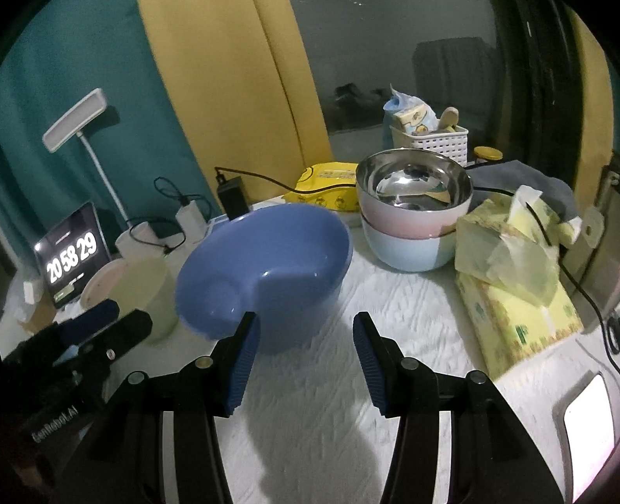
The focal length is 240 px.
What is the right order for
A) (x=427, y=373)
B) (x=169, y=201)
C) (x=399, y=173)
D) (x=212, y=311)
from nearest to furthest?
(x=427, y=373) → (x=212, y=311) → (x=399, y=173) → (x=169, y=201)

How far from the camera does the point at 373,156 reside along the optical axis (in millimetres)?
239

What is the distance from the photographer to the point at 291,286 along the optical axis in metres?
0.26

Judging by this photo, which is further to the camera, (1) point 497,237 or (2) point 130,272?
(2) point 130,272

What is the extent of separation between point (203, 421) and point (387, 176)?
25.9 centimetres

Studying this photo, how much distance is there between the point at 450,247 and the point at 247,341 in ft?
0.62

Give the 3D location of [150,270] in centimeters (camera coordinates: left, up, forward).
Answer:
(22.8, -2.5, 28.9)

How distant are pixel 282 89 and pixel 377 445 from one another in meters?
0.42

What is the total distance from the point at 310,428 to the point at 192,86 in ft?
1.42

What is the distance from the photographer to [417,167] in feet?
0.75

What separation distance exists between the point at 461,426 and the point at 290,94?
384mm

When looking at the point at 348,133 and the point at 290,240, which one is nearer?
the point at 290,240

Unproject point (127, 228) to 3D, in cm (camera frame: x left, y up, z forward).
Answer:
(42.3, 5.5, 43.8)

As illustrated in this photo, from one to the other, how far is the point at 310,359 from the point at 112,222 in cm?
55.6

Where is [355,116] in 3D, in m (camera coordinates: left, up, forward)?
(-0.120, 0.356, 0.552)

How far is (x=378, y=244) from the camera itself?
0.753 ft

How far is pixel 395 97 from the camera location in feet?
1.00

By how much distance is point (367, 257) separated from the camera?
0.942 feet

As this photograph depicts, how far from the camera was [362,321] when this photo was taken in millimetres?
104

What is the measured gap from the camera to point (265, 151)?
0.35 meters

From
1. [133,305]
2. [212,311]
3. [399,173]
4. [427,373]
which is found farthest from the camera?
[133,305]

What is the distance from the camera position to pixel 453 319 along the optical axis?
0.19 meters

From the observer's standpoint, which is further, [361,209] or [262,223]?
[262,223]
